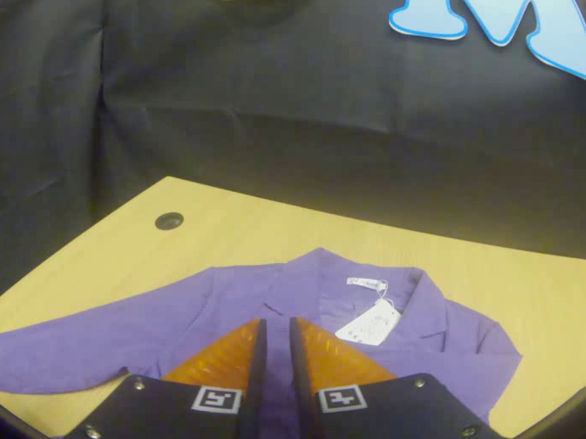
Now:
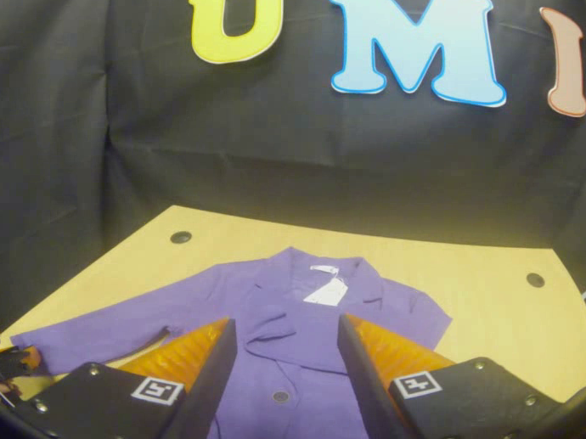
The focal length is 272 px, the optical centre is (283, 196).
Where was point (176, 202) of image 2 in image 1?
[171, 172]
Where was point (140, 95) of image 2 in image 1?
[136, 45]
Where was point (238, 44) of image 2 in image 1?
out of view
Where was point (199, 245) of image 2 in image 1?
[191, 234]
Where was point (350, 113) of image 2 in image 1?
[416, 63]
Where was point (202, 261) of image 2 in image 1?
[192, 260]
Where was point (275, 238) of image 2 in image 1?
[295, 229]
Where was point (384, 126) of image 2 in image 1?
[460, 86]
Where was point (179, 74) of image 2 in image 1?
[182, 17]
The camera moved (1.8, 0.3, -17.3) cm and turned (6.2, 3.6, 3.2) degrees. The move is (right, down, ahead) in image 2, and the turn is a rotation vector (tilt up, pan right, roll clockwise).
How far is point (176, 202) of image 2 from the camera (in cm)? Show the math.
Match in image 1: (171, 172)
Lens distortion: too large to triangulate
Depth: about 79.4 cm
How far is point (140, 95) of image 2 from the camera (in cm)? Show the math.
Match in image 1: (136, 45)
Lens distortion: too large to triangulate
Depth: about 69.2 cm
